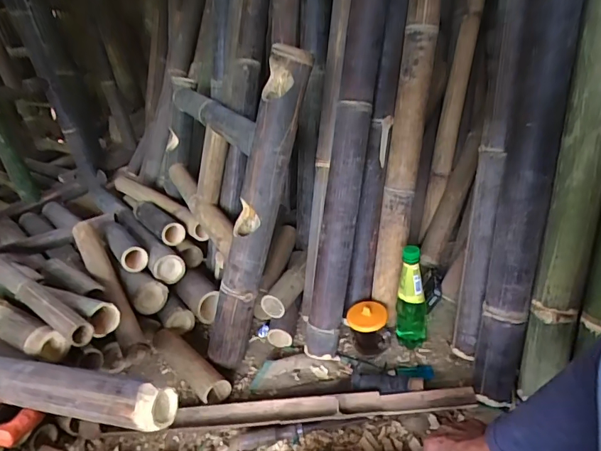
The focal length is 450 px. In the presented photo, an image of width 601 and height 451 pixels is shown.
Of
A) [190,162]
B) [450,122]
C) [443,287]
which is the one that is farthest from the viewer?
[190,162]

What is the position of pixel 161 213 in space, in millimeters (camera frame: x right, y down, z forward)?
(-362, -32, 1171)

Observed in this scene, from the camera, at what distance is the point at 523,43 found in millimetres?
687

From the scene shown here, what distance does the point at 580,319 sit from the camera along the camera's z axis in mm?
685

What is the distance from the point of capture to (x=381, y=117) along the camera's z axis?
85.4 centimetres

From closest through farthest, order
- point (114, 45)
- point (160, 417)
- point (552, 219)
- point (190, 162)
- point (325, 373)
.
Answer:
point (160, 417), point (552, 219), point (325, 373), point (190, 162), point (114, 45)

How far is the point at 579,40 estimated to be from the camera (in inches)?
24.89

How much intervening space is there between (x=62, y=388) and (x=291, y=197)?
737 mm

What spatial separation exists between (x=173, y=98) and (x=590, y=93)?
1.007m

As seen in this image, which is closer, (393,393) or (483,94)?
(393,393)

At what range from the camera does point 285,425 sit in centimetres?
75.6

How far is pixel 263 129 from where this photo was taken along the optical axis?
745 millimetres

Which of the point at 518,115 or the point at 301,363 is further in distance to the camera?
the point at 301,363

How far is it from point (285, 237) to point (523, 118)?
63.1 centimetres

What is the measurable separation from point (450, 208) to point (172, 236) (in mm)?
687

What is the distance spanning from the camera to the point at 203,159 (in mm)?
1048

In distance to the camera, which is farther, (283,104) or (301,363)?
(301,363)

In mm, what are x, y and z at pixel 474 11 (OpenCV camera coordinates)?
(423, -519, 1088)

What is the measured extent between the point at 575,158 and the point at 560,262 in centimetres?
15.4

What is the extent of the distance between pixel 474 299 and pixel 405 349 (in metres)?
0.173

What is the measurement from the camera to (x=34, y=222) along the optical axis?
1.582 meters

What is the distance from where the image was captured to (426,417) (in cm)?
74.1

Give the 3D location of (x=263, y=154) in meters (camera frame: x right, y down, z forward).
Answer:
(-0.062, -0.120, 0.756)
